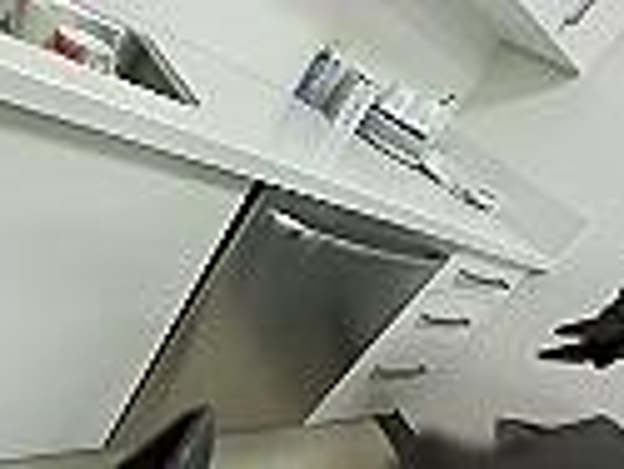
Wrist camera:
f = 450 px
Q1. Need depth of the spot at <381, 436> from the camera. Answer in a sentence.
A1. I'd say 1.71 meters.

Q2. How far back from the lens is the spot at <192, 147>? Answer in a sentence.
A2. I'd estimate 0.60 meters.

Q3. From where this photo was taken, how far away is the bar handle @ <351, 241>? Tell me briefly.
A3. 0.93 meters or so.

